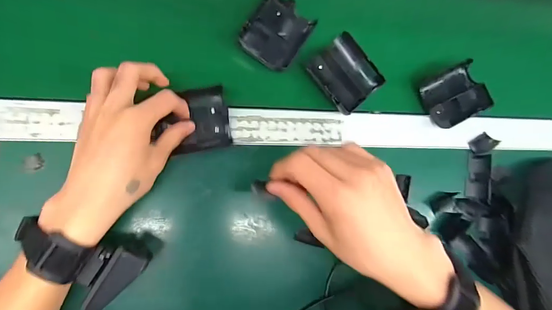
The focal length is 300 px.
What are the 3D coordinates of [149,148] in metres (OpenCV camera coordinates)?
(-0.114, -0.006, 0.260)

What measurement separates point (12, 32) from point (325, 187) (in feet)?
1.201

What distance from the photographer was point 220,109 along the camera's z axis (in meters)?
0.327

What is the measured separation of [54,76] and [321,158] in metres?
0.341

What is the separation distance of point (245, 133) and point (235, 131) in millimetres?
11

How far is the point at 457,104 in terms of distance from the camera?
1.342 feet

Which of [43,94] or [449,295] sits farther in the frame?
[43,94]

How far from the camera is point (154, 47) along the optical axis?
46.3 centimetres

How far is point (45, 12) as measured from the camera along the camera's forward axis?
0.337 m

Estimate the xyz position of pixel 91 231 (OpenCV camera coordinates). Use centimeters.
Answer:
(-15.0, 6.2, 23.1)

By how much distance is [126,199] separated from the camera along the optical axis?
0.242m

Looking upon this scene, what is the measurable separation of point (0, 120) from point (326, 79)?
0.358 m

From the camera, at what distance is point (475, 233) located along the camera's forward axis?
0.406 meters

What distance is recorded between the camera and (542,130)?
21.09 inches

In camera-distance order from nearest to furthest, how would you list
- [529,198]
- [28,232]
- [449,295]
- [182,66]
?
[28,232], [449,295], [529,198], [182,66]

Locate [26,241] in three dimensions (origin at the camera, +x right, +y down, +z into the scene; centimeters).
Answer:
(-19.7, 6.8, 21.8)

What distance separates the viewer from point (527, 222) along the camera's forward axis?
0.374 metres

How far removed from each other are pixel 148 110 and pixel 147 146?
0.103 feet

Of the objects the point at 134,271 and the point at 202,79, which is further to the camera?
the point at 202,79

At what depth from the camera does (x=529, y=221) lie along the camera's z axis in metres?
0.373

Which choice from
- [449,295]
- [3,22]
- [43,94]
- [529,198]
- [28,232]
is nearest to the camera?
[28,232]

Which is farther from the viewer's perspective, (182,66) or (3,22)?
(182,66)

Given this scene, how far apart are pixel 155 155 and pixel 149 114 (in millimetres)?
38
